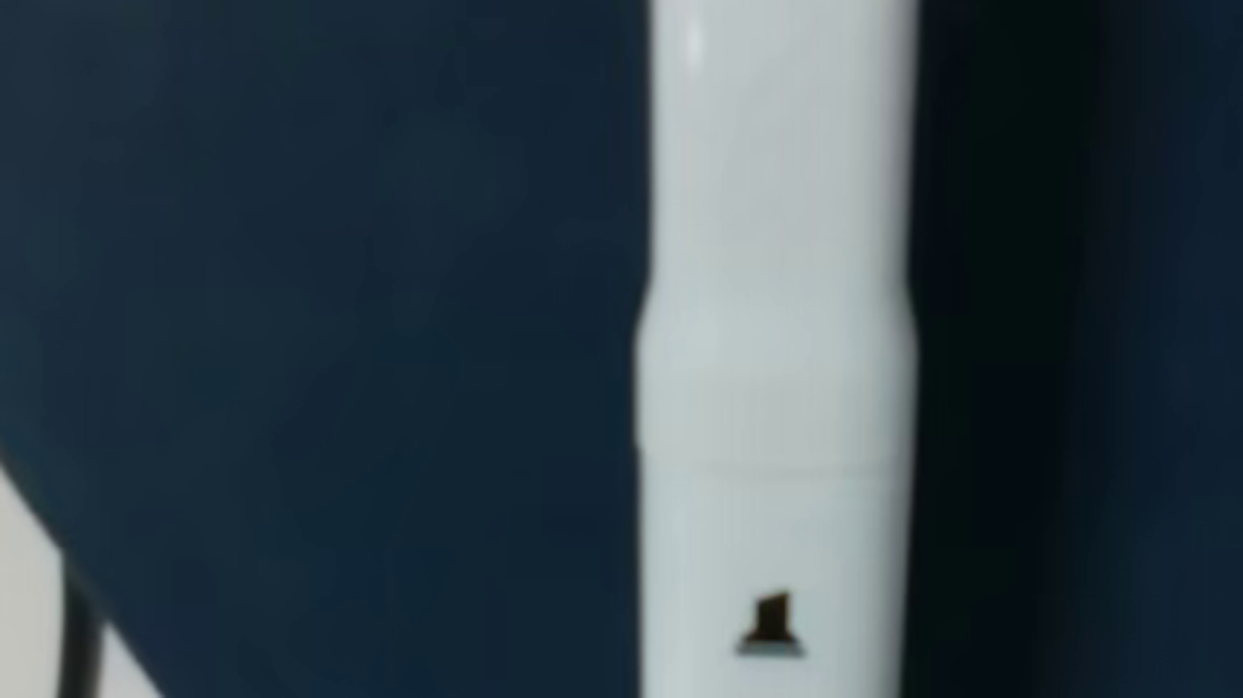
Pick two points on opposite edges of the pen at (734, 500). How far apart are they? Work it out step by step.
Physical size ≈ 1.5 cm
Opposite edges: (639, 499), (912, 502)
Apparent size = sqrt((912 - 639)^2 + (502 - 499)^2) = 273 px
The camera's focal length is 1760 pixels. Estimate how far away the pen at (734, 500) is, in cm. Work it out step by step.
Depth = focal length * physical size / apparent size = 1760 * 1.5 / 273 = 9.7 cm
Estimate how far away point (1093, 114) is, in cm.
12.5
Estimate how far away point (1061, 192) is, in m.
0.127
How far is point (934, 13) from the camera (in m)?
0.124
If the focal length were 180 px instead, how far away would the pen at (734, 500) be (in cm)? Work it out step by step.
Depth = focal length * physical size / apparent size = 180 * 1.5 / 273 = 1.0 cm
